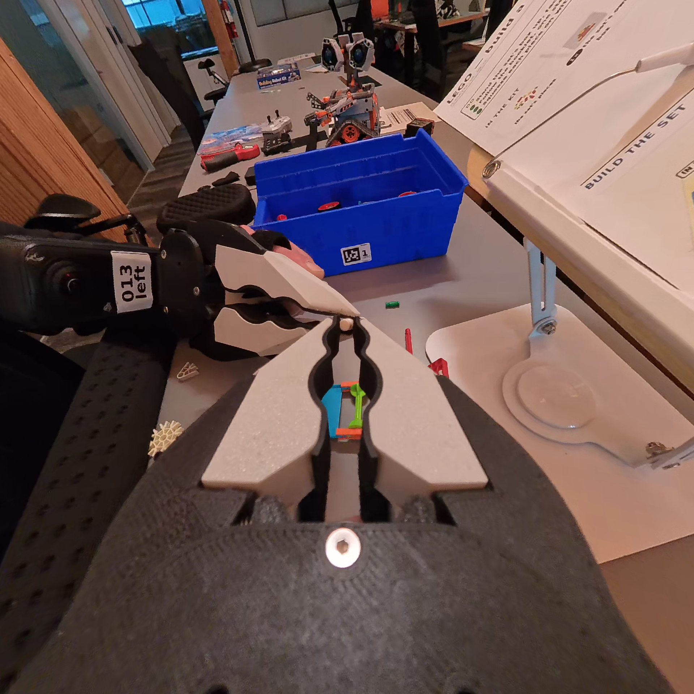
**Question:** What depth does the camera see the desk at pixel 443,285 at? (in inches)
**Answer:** 15.2 inches

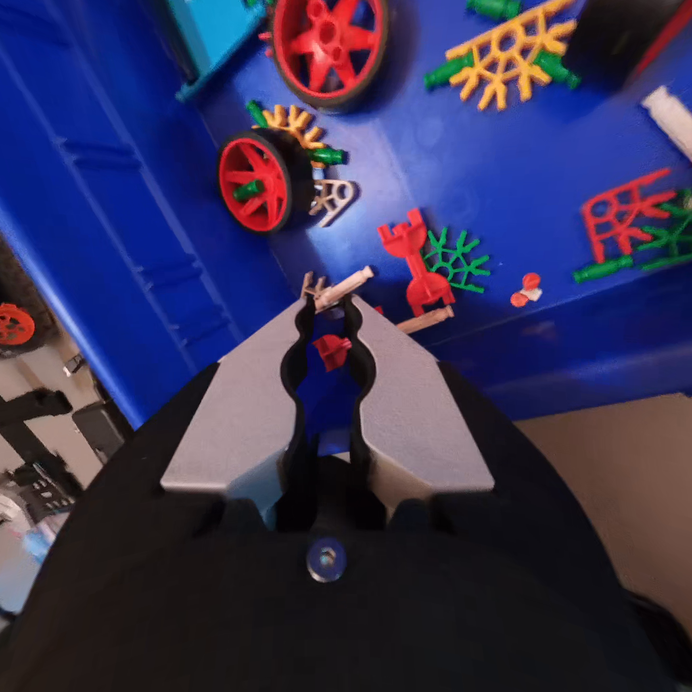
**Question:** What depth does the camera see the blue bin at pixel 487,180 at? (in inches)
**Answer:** 5.2 inches

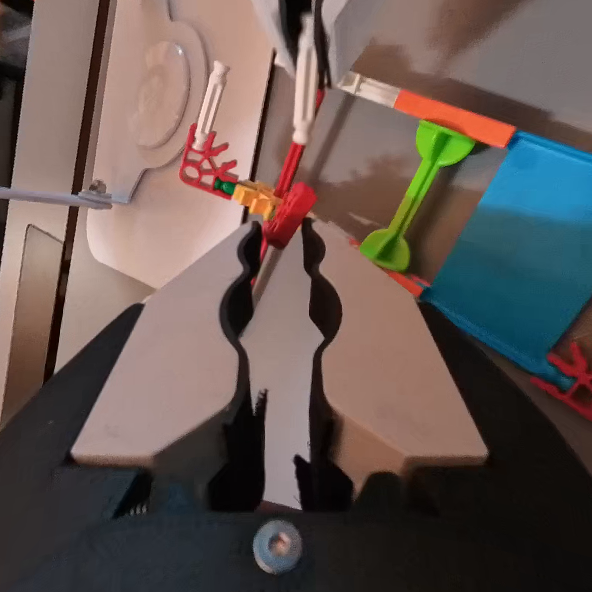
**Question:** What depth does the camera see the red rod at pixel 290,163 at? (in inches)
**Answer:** 5.5 inches

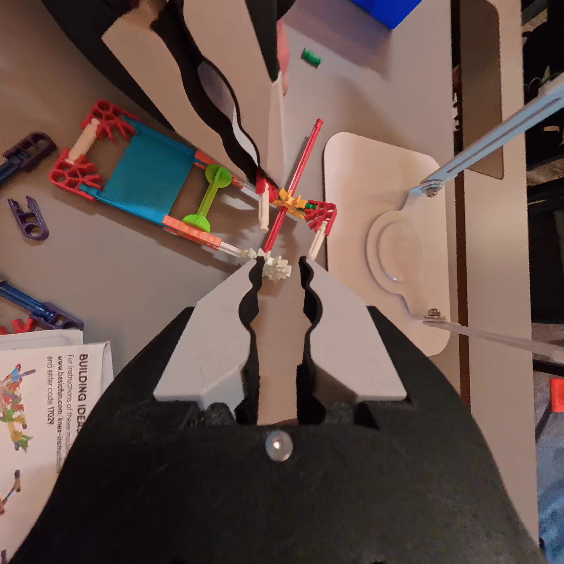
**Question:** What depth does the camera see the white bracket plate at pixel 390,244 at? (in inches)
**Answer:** 9.2 inches

